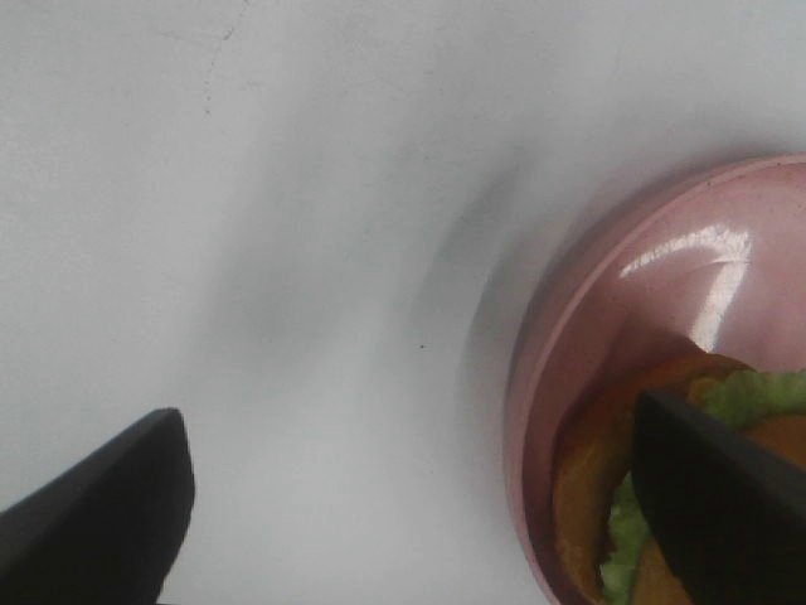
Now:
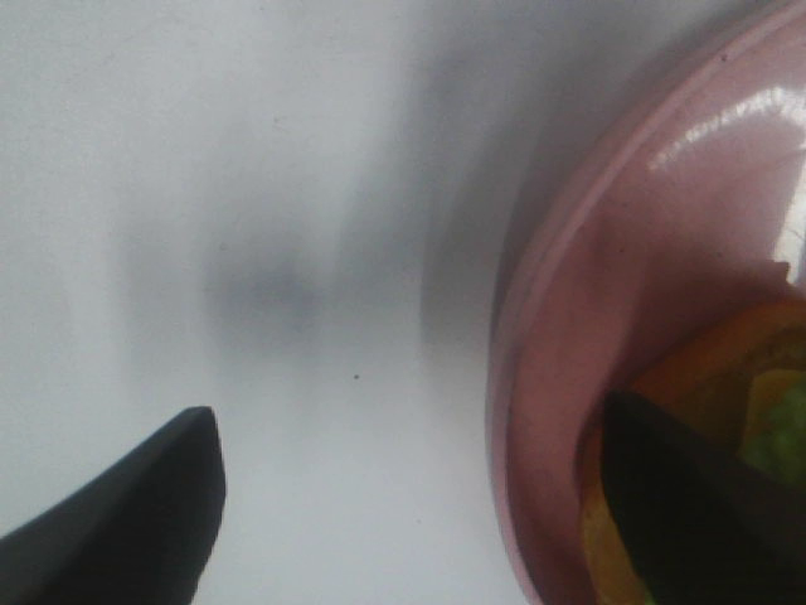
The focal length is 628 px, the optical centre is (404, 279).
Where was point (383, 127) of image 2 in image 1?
[494, 179]
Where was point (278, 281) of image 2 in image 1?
[404, 261]
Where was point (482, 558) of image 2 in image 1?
[476, 508]
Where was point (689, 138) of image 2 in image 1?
[669, 230]
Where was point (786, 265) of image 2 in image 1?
[712, 326]
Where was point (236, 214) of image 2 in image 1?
[393, 210]
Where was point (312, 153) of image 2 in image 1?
[449, 183]
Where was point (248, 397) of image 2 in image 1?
[359, 339]
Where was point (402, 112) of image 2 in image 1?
[507, 173]
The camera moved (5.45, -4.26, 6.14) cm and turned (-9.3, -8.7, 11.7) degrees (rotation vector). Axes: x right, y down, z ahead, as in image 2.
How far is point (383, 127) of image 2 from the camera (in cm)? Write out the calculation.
In image 1: (494, 179)
Lens distortion: small
With the camera's turn undone = (494, 179) rotated by (9.3, 8.7, -11.7) degrees = (565, 38)
Shift in x = 565 - 383 = 182 px
Pixels from centre = 565 - 404 = 161 px
Depth = (focal length * move right - pixels from centre * move ahead) / shift = (628 * 5.45 - 161 * 6.14) / 182 = (3422.6 - 988.54) / 182 = 2434.06 / 182 = 13.4 cm
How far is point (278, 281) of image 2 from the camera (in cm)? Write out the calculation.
In image 1: (404, 261)
Lens distortion: small
With the camera's turn undone = (404, 261) rotated by (9.3, 8.7, -11.7) degrees = (486, 148)
Shift in x = 486 - 278 = 208 px
Pixels from centre = 486 - 404 = 82 px
Depth = (focal length * move right - pixels from centre * move ahead) / shift = (628 * 5.45 - 82 * 6.14) / 208 = (3422.6 - 503.48) / 208 = 2919.12 / 208 = 14.0 cm
